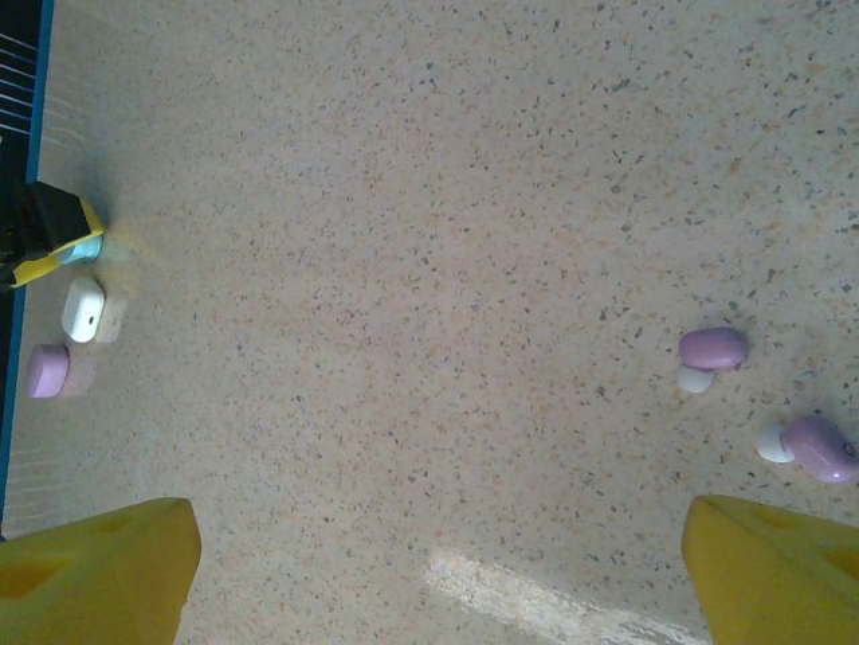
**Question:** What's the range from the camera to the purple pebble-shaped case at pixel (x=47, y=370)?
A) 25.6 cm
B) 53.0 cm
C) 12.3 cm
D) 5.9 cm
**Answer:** B) 53.0 cm

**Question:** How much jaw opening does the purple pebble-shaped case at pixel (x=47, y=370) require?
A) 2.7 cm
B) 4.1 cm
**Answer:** B) 4.1 cm

